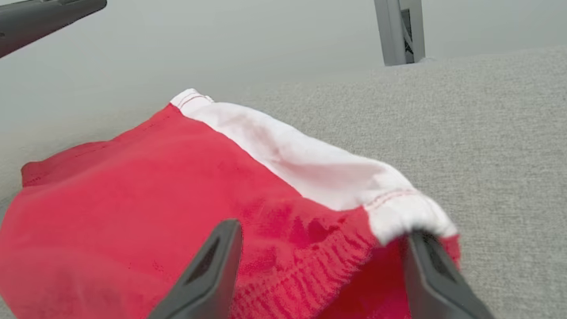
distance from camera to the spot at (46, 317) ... 7 inches
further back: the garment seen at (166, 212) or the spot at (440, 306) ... the garment seen at (166, 212)
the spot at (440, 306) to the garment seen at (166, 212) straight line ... 7 inches
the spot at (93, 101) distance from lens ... 34 inches
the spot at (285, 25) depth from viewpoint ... 25 inches
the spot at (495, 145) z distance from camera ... 8 inches
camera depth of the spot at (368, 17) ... 24 inches
